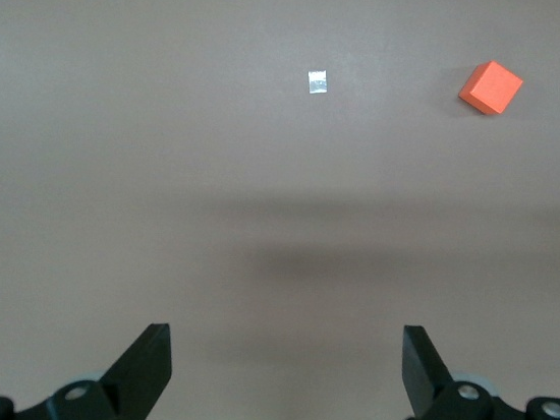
### Let's figure out how wide the orange-red cube is.
58mm

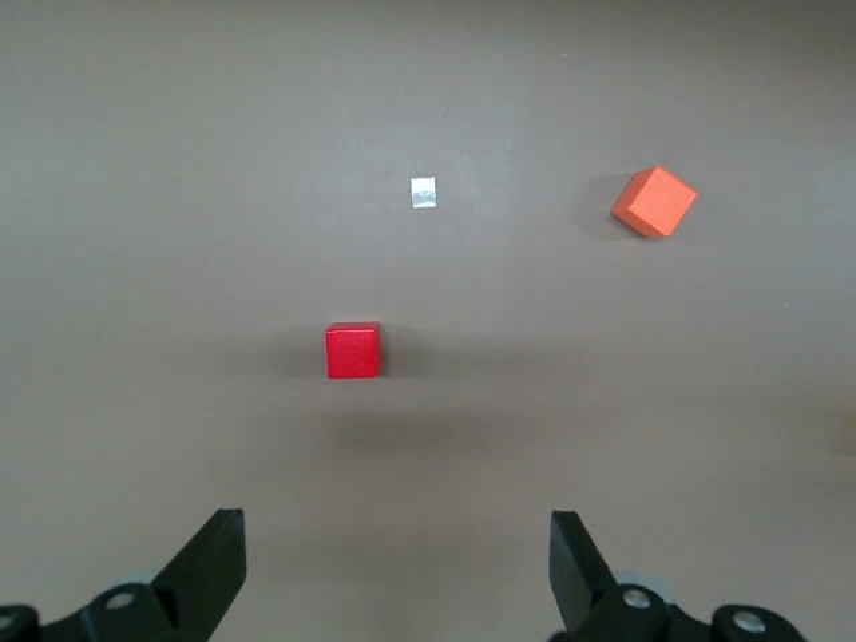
### Let's figure out how wide the red block @ [352, 341] is.
51mm

